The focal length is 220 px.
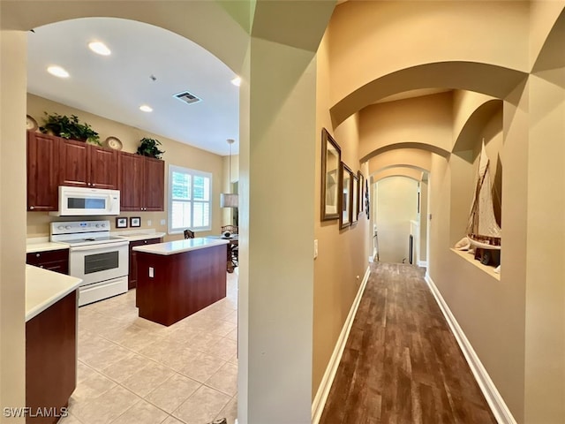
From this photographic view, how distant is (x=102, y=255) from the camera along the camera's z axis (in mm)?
3541

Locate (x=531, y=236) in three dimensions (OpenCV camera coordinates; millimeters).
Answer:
(1541, 151, 1394)

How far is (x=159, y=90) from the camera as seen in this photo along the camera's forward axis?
308 centimetres

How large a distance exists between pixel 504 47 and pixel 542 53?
0.20m

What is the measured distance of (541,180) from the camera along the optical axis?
54.2 inches

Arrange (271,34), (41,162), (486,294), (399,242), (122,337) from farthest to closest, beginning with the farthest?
1. (399,242)
2. (41,162)
3. (122,337)
4. (486,294)
5. (271,34)

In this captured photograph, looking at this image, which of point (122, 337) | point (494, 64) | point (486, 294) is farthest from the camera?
point (122, 337)

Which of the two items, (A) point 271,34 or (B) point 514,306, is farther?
(B) point 514,306

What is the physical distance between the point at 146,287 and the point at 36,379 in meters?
1.72

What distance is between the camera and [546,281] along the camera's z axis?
1348 millimetres

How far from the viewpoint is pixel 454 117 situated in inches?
116

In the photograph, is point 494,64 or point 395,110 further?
point 395,110

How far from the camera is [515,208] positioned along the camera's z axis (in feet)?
5.07

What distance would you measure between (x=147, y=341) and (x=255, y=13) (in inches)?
121

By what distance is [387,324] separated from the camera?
118 inches

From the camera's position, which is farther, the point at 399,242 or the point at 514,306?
the point at 399,242

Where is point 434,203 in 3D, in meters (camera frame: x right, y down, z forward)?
(2.79, -0.15, 4.12)

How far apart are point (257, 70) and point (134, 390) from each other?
247 centimetres

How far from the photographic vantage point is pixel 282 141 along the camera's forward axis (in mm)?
1197

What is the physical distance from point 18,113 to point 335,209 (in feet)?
6.39

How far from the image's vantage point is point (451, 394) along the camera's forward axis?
1.84m

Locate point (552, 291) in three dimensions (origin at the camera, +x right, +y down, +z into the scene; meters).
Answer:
(1.59, 0.47, 1.33)

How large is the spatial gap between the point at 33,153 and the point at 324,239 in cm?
396
